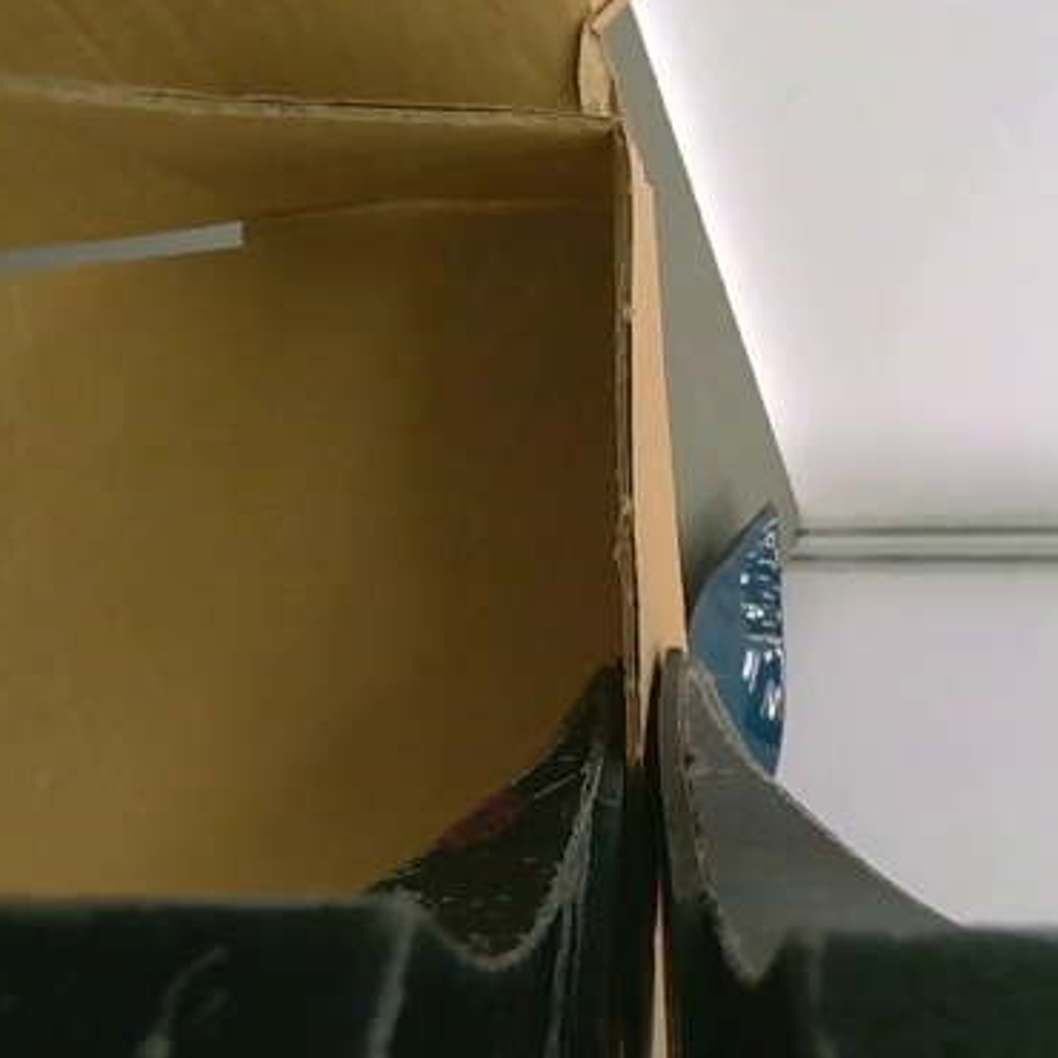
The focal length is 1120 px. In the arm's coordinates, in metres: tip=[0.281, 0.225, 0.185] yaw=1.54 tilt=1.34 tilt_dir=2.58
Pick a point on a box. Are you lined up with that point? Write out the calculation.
Box: pixel (187, 573)
Where the gripper would land, going straight down: (183, 669)
Error right in the image ≈ 0.002 m
Error up in the image ≈ 0.016 m
Image right, in the arm's axes = (cos(yaw), sin(yaw)) = (cos(1.54), sin(1.54)) = (0.031, 1.000)
Image up, in the arm's axes = (-sin(yaw), cos(yaw)) = (-1.000, 0.031)
Move = error right · image right + error up · image up = 0.002 · (0.031, 1.000) + 0.016 · (-1.000, 0.031) = (-0.016, 0.002) m
Target = tip + move = (0.281, 0.225) + (-0.016, 0.002) = (0.265, 0.227) m
Distance to move = √((-0.016)² + 0.002²) = 0.016 m
Lined up (within 0.02 m)? 0.016 < 0.02, so yes
